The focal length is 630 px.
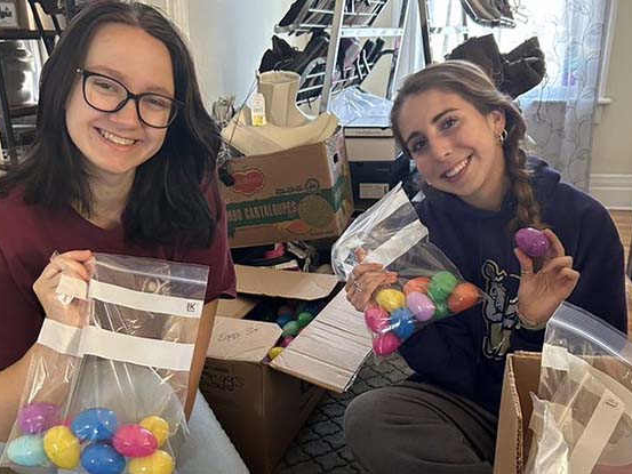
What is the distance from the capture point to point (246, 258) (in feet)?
6.42

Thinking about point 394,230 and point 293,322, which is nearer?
point 394,230

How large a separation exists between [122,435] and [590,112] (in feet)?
9.55

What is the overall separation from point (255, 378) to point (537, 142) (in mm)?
2400

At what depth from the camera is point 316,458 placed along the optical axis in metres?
1.49

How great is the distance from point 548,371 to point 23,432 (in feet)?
2.24

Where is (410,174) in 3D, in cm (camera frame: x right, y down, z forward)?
(33, -22, 220)

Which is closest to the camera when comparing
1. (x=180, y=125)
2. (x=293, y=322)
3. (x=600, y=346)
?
(x=600, y=346)

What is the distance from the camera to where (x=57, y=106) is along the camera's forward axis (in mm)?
924

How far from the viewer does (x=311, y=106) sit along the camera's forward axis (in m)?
2.58

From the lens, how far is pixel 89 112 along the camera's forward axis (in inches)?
35.9

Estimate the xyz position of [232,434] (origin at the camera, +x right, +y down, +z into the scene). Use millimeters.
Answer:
(-186, 440, 1398)

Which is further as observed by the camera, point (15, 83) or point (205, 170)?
point (15, 83)

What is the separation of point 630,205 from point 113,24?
3069mm

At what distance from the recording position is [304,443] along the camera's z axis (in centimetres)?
154

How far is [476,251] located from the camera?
1.22 metres

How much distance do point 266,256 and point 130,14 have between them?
3.58 feet

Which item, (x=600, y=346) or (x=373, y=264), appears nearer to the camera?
(x=600, y=346)

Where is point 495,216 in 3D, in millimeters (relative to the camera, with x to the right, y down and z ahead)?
(336, -39, 1188)

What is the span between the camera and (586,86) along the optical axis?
121 inches

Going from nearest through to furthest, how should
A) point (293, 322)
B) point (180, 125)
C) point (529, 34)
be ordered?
point (180, 125) → point (293, 322) → point (529, 34)

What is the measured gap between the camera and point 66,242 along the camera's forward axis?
980 mm

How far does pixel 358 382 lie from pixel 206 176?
91cm
